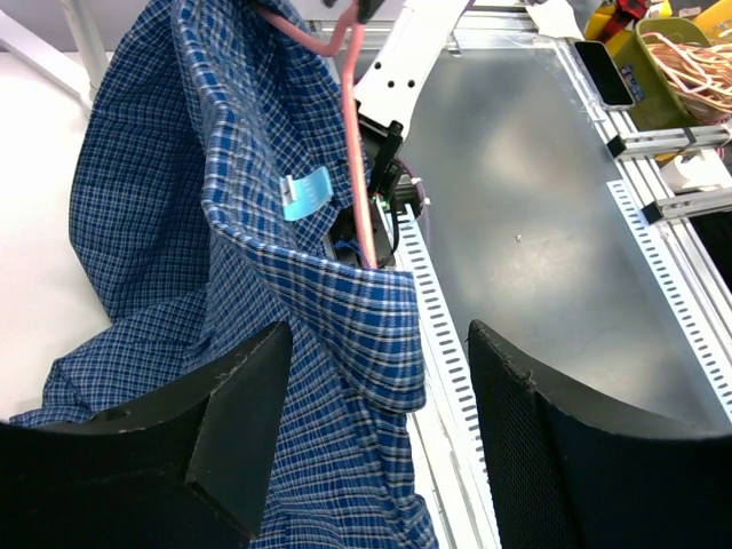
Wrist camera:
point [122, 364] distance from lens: 15.4 inches.
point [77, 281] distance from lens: 17.6 inches.
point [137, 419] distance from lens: 2.8 inches.
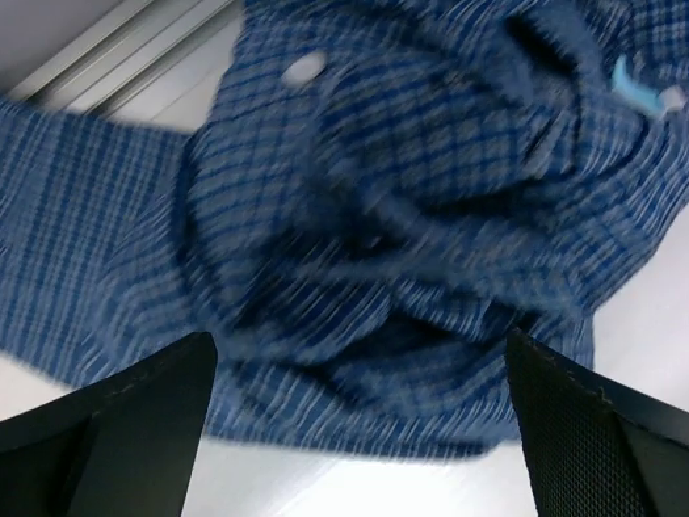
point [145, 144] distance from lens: 10.5 inches.
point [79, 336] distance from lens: 10.7 inches.
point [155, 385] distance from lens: 4.2 inches.
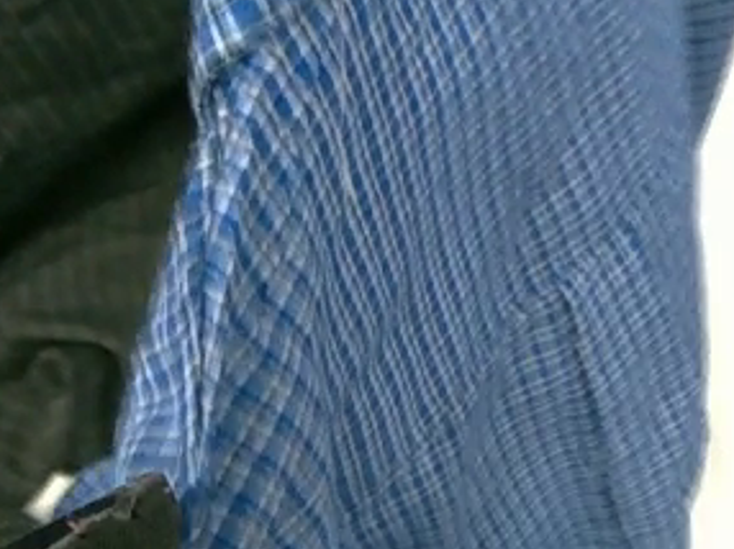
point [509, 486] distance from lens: 12.5 inches.
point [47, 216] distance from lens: 23.7 inches.
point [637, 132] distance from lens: 11.7 inches.
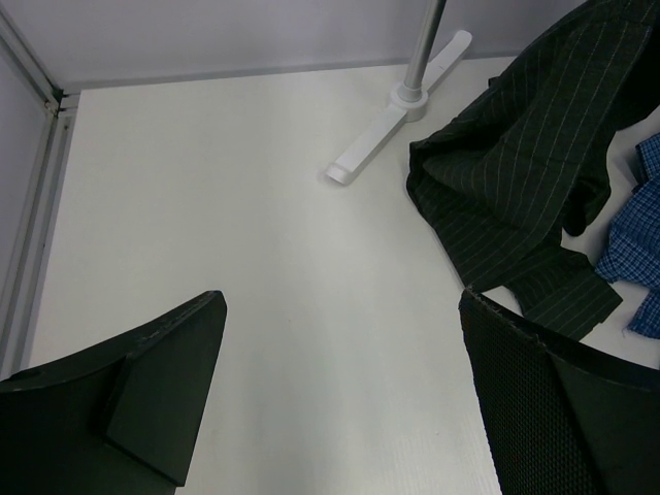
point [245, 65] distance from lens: 25.0 inches.
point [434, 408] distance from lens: 15.8 inches.
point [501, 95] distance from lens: 13.3 inches.
